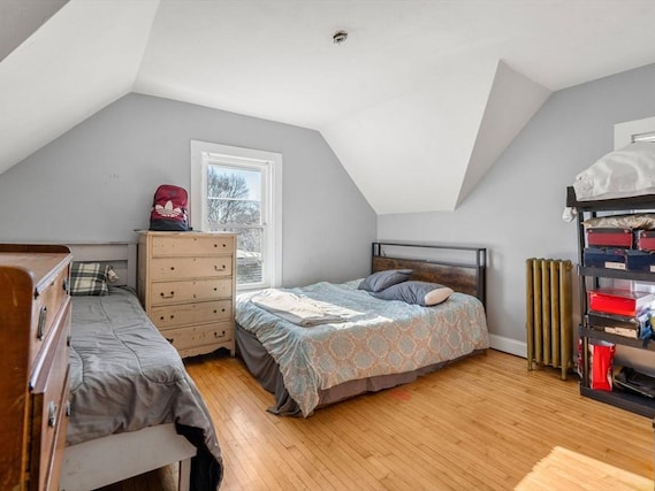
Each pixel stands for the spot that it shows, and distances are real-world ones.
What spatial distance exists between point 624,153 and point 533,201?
910mm

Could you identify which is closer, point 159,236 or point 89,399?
point 89,399

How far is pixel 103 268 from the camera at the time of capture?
2.89 metres

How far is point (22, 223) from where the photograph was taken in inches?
108

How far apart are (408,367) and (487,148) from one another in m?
2.07

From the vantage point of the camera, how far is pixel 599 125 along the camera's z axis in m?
2.72

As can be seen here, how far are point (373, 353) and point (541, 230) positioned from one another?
1.87 metres

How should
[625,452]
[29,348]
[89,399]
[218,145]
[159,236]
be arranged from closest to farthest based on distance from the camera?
[29,348]
[89,399]
[625,452]
[159,236]
[218,145]

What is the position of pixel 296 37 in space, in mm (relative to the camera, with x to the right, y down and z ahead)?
(-197, -1321, 2233)

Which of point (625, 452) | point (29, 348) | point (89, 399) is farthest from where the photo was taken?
point (625, 452)

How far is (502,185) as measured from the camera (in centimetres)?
331

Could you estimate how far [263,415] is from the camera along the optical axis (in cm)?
223

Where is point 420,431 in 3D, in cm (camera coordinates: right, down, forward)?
(54, 108, 204)

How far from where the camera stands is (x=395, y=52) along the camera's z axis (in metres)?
2.41

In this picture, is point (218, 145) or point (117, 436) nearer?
point (117, 436)

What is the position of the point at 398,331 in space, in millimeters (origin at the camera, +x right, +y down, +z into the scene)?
(528, 638, 2601)

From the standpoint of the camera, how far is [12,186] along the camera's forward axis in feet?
8.85

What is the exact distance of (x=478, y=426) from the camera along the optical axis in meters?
2.10

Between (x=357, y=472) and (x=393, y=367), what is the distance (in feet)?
2.97

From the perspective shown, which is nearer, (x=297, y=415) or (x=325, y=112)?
(x=297, y=415)

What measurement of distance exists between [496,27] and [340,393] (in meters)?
2.48

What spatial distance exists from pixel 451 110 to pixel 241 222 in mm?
2316

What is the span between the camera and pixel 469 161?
321 cm
